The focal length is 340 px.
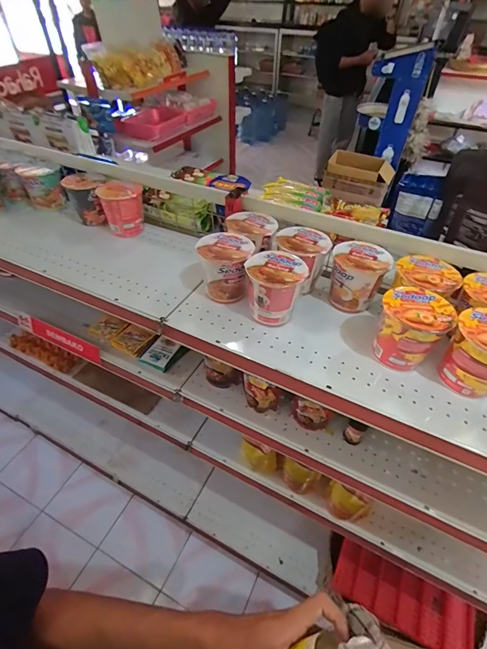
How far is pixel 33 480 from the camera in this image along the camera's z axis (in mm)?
1438

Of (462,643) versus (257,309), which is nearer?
(257,309)

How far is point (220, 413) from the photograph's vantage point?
31.00 inches

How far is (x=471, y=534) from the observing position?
61.5 cm

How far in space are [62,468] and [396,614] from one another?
133.8 centimetres

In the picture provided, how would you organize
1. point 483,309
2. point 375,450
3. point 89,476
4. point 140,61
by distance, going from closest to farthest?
point 483,309 < point 375,450 < point 89,476 < point 140,61

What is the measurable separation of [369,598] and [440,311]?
38.75 inches

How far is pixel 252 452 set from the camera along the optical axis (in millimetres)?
872

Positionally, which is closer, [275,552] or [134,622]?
[134,622]

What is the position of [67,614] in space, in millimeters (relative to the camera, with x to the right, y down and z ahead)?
(-196, 323, 379)

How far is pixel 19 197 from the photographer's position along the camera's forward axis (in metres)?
0.97

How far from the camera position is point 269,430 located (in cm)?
76.3

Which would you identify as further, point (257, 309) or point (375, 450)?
point (375, 450)

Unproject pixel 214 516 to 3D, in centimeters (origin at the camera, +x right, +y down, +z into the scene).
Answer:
(-10.3, 69.4, 122.6)

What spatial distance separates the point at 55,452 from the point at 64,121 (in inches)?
51.74

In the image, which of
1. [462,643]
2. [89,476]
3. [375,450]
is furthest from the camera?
[89,476]

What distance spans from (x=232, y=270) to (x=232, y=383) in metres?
0.32

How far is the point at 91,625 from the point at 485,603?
867 millimetres

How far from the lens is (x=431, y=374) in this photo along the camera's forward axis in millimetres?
587

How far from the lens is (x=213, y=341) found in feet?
2.05

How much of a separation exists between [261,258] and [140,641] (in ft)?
1.83

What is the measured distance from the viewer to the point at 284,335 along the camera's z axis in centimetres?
63.3

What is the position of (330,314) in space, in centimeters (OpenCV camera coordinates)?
(17.2, -2.0, 67.4)
